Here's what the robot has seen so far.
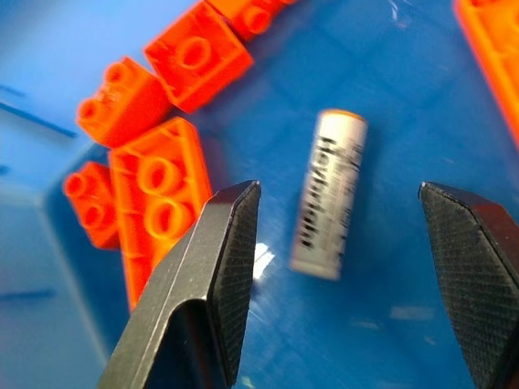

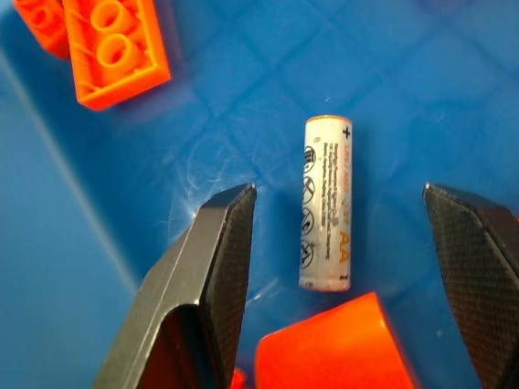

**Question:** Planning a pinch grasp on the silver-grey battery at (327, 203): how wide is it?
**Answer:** Edge to edge, the silver-grey battery at (327, 203) spans 14 millimetres.

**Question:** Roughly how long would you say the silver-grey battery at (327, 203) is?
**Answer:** Based on the photo, the length of the silver-grey battery at (327, 203) is estimated at 51 millimetres.

